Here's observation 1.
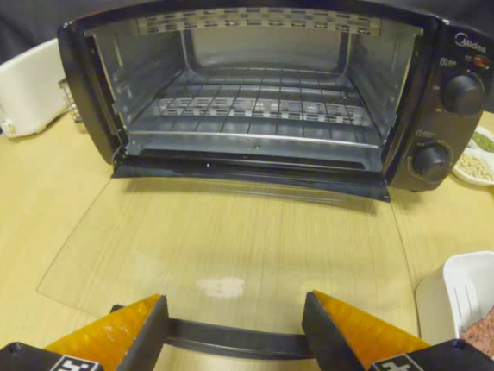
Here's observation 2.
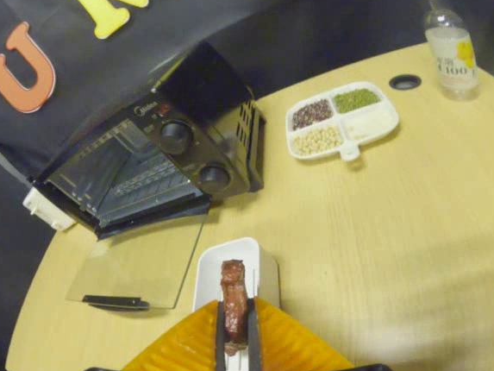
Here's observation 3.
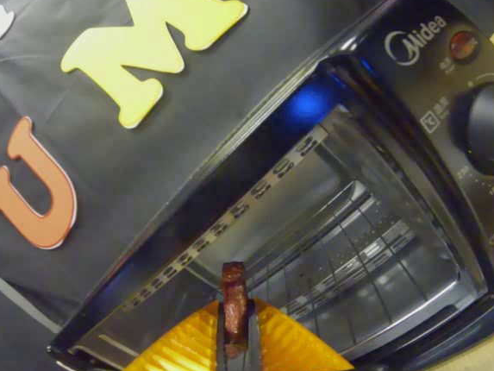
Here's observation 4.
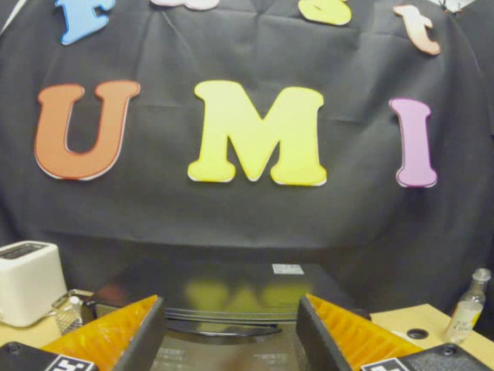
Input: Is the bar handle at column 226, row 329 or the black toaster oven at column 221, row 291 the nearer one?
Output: the bar handle
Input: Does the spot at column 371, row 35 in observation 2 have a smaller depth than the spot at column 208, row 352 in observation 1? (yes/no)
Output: no
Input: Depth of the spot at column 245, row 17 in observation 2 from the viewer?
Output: 51.6cm
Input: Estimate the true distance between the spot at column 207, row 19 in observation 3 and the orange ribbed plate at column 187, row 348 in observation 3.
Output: 56.1cm
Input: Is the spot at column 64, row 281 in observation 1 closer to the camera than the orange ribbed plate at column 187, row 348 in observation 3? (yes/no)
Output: no
